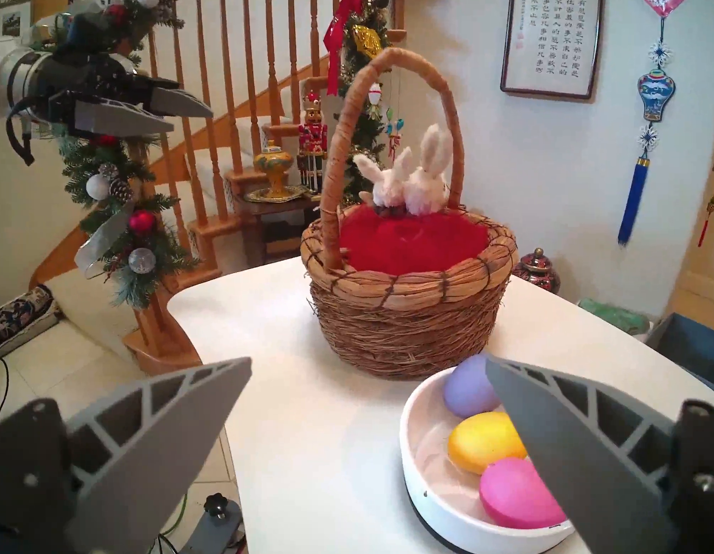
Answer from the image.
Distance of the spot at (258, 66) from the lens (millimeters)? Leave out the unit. 1349
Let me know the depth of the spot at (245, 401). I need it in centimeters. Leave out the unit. 32
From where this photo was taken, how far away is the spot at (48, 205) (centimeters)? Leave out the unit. 185
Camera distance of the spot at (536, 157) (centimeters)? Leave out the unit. 136
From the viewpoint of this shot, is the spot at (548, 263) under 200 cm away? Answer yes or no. Yes
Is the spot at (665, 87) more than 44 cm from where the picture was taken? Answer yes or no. Yes
